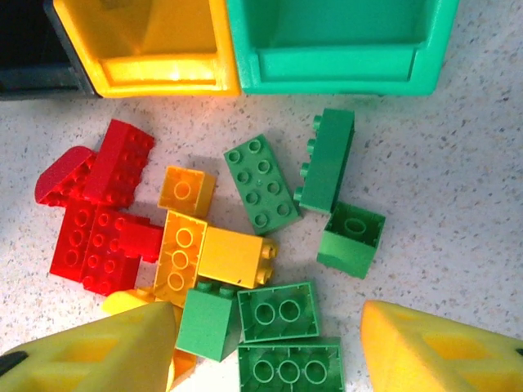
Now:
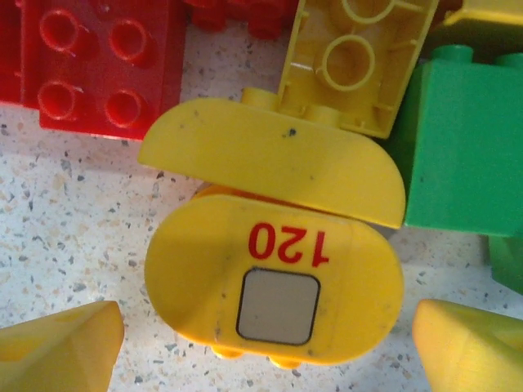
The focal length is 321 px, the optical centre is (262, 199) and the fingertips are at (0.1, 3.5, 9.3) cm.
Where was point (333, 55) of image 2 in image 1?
[173, 277]
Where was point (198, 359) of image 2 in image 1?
out of view
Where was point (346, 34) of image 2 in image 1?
[174, 272]
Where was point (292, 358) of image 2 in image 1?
out of view
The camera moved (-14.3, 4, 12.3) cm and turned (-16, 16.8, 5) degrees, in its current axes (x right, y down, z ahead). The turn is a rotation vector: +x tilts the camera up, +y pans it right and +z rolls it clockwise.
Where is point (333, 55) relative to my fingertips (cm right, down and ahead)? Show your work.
Match in image 1: (173, 277)
Lens distortion: small
Corrected for the turn = (173, 277) rotated by (16, -16.8, -5) degrees = (68, 202)
Parallax in x = 68 - 333 = -265 px
Pixels from centre = 68 - 262 = -194 px
Depth = (focal length * move right - pixels from centre * move ahead) / parallax = (321 * (-14.3) - (-194) * 12.3) / (-265) = (-4590.3 - (-2386.2)) / (-265) = -2204.1 / (-265) = 8.3 cm
Right of the camera = (x - centre x) * depth / focal length = (333 - 262) * 8.3 / 321 = 1.8 cm
Down from the camera = (y - centre y) * depth / focal length = (55 - 199) * 8.3 / 321 = -3.7 cm
From the fingertips = (right, down, depth) - fingertips = (1.8, -3.7, 8.3) - (0.1, 3.5, 9.3) = (1.7, -7.2, -1.0) cm
If I closed now, would that point be between the fingertips? no
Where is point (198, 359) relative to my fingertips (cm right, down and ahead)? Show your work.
Match in image 1: out of view, so can't triangulate
Depth ~ 11.4 cm
Right of the camera = (x - centre x) * depth / focal length = (198 - 262) * 11.4 / 321 = -2.3 cm
Down from the camera = (y - centre y) * depth / focal length = (359 - 199) * 11.4 / 321 = 5.7 cm
From the fingertips = (right, down, depth) - fingertips = (-2.3, 5.7, 11.4) - (0.1, 3.5, 9.3) = (-2.4, 2.2, 2.1) cm
If I closed now, would that point be between the fingertips? no
